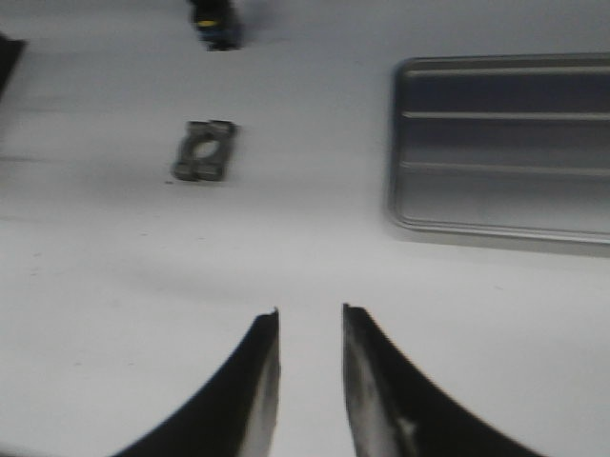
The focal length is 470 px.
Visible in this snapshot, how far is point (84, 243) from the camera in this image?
374 mm

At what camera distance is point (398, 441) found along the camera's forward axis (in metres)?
0.064

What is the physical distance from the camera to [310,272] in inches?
12.79

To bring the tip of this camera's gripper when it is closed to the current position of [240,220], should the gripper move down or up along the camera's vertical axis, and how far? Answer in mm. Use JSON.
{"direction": "up", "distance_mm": 30}

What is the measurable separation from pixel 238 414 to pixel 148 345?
0.910 feet

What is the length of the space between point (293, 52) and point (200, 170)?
0.454 feet

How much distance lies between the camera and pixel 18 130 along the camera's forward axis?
446 millimetres

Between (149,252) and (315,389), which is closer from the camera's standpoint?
(315,389)

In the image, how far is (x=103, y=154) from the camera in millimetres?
411

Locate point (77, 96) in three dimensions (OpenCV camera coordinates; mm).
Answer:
(-213, -115, 449)

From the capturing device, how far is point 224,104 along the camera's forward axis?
40.7 cm

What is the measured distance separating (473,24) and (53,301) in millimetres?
397

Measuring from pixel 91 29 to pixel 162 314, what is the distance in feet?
1.069

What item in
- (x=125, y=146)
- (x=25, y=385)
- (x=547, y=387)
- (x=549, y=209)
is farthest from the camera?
(x=125, y=146)

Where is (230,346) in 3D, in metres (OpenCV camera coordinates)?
(-0.048, 0.086, 0.314)

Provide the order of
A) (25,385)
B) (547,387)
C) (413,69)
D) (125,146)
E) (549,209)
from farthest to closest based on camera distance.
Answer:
(125,146) → (413,69) → (25,385) → (549,209) → (547,387)

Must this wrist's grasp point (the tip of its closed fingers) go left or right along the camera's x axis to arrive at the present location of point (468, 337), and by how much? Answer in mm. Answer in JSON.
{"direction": "right", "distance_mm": 98}

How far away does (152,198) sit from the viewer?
38.0cm

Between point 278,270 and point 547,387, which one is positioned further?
point 278,270

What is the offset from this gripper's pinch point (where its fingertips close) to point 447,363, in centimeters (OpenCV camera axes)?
(8.4, 5.5, 16.6)

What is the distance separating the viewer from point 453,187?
328mm

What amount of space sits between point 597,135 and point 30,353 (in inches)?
16.80

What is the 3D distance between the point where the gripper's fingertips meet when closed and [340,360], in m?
0.189

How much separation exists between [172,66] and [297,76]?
0.409ft

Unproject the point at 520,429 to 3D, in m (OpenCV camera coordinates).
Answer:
(0.120, 0.117, 0.260)

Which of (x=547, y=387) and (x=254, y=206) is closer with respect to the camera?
(x=547, y=387)

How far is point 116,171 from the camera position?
399 mm
